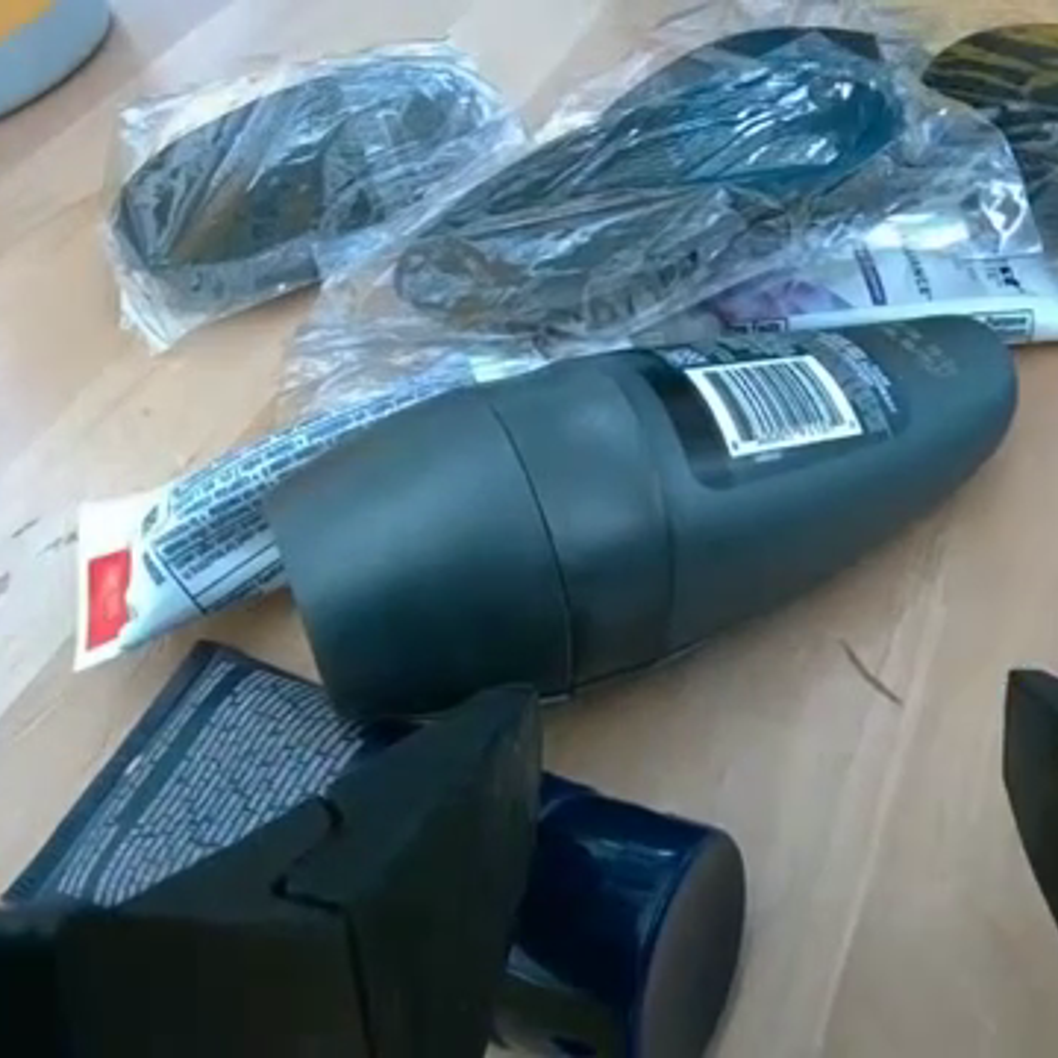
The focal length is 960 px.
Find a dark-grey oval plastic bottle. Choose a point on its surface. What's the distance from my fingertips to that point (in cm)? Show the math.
Where the fingertips would meet: pixel (762, 707), depth ≈ 11.0 cm
Dark-grey oval plastic bottle: pixel (612, 501), depth ≈ 11.8 cm
Ahead = object depth - fingertip depth = 11.8 - 11.0 = 0.8 cm
Right of the fingertips ≈ -1.8 cm
Down from the fingertips ≈ -2.4 cm
Distance = √(ahead² + right² + down²) = √(0.8² + (-1.8)² + (-2.4)²) = 3.1 cm
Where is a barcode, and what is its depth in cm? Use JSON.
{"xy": [774, 398], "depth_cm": 13.1}
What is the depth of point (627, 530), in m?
0.118
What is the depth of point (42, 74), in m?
0.295
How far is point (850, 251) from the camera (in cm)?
17.1
